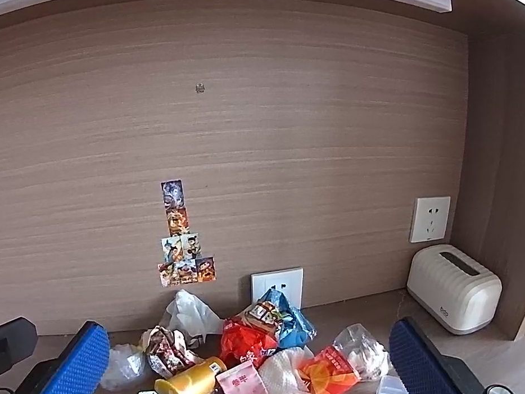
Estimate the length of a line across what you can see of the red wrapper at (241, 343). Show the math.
Physical size: about 7.4 cm
Opposite edges: (221, 340), (276, 349)
Size in pixels = sqrt((276 - 221)^2 + (349 - 340)^2) = 56 px
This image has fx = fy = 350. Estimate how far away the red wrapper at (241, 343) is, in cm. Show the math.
Distance = focal length * physical size / size in pixels = 350 * 7.4 / 56 = 46.2 cm
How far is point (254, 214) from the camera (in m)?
0.506
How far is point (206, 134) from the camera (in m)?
0.447
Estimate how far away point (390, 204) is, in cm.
54.8
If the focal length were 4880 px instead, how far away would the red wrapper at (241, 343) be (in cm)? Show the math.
Distance = focal length * physical size / size in pixels = 4880 * 7.4 / 56 = 644.9 cm
